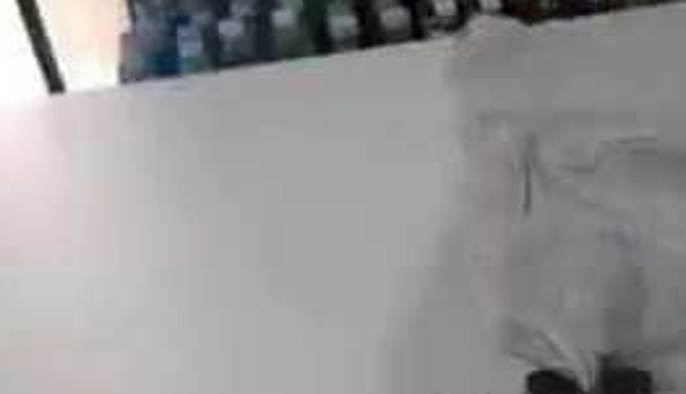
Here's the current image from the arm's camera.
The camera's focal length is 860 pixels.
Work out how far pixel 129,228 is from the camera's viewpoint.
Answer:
About 34.9 cm.
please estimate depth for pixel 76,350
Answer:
About 28.6 cm.
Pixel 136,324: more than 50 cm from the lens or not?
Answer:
No.
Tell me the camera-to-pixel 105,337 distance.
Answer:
About 28.9 cm.
